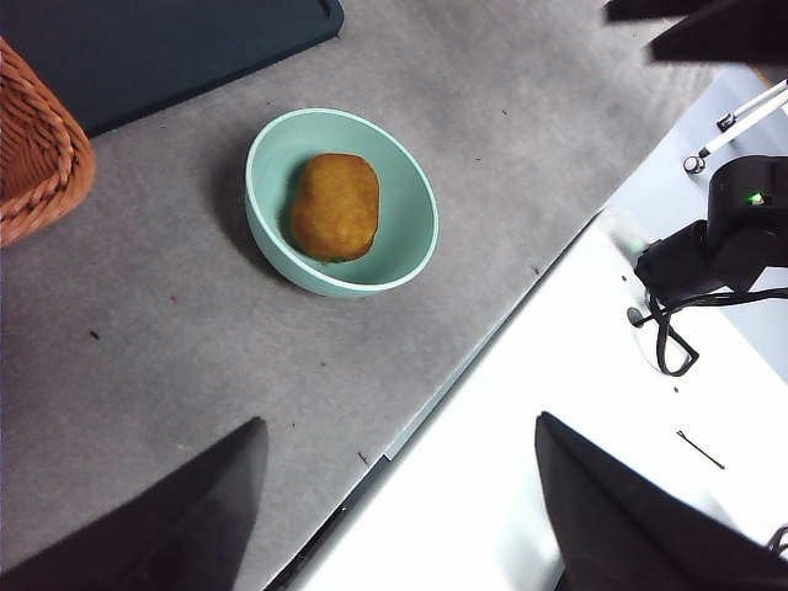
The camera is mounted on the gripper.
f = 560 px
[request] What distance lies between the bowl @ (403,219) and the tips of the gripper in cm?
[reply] About 25.7cm from the bowl.
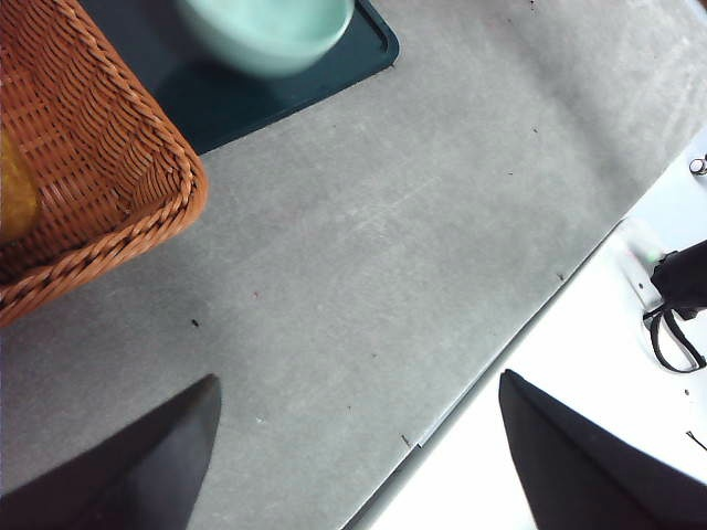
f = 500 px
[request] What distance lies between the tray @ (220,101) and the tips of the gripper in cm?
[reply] About 30.7cm from the tray.
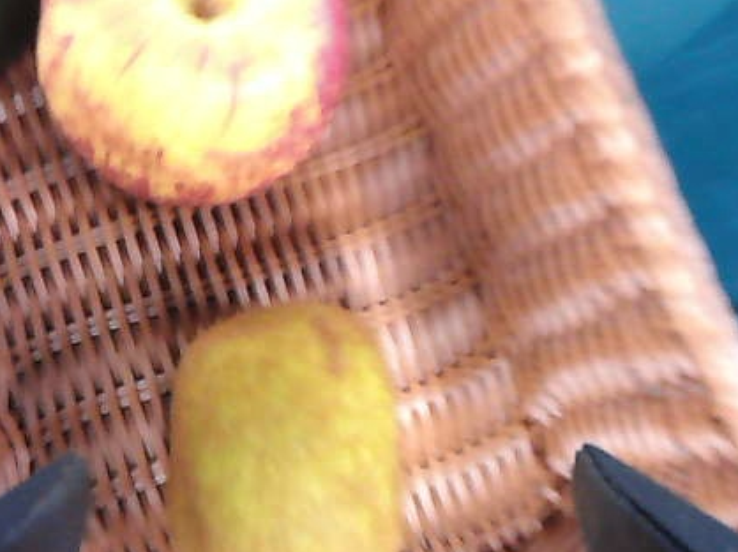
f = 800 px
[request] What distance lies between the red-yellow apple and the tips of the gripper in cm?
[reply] About 9.6cm from the red-yellow apple.
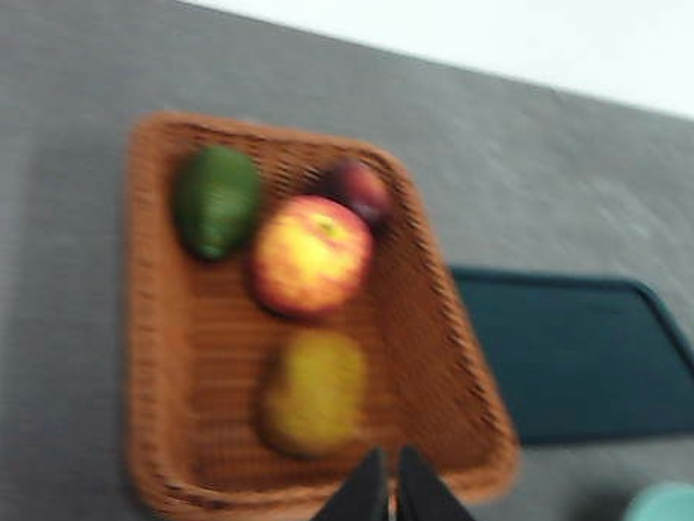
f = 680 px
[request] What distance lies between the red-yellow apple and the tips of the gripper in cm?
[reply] About 28.5cm from the red-yellow apple.
